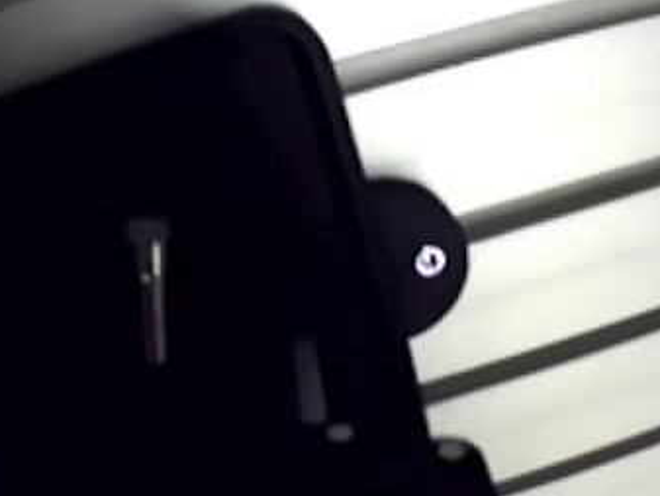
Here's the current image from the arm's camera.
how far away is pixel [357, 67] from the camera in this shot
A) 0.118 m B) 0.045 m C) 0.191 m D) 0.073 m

C) 0.191 m

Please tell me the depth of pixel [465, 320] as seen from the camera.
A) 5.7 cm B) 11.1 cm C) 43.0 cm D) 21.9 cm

D) 21.9 cm

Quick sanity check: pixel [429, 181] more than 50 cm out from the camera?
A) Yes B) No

B) No

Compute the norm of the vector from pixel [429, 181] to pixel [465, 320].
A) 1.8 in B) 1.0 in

A) 1.8 in

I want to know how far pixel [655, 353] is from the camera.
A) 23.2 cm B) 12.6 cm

A) 23.2 cm

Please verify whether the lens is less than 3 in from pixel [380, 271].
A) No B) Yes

A) No

